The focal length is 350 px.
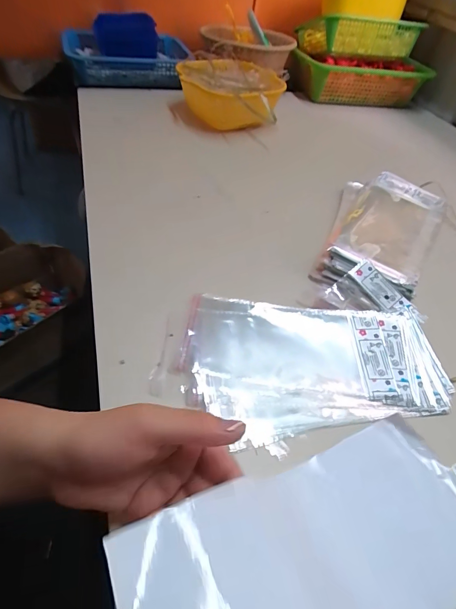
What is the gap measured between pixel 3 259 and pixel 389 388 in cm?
97.3

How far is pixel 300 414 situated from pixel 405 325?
0.161m

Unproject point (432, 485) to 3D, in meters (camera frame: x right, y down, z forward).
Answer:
(0.170, 0.150, 0.291)

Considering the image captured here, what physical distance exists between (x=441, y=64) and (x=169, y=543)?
1.247 m

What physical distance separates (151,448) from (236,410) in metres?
0.126

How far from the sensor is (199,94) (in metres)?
0.681

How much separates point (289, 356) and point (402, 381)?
0.378 feet

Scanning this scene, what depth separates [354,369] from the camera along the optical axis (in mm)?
356

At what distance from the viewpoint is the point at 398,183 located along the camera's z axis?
22.04 inches

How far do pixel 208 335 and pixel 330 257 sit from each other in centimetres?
19.2

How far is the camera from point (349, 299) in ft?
1.324

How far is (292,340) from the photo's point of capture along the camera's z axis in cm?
37.4

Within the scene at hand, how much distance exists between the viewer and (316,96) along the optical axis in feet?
3.127

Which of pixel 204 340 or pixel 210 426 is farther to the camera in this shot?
pixel 204 340

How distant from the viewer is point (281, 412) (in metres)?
0.325

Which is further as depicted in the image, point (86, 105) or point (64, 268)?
point (64, 268)

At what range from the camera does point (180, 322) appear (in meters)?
0.372

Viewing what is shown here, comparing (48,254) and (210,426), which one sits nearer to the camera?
(210,426)

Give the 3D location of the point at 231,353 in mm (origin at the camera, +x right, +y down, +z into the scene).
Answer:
(4, 49, 357)

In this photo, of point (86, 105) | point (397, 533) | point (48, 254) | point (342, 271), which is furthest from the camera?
point (48, 254)

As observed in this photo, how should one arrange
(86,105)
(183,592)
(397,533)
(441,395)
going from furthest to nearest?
(86,105) → (441,395) → (397,533) → (183,592)

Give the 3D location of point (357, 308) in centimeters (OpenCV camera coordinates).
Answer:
(14.9, 0.4, 39.6)

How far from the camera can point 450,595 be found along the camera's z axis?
0.248m
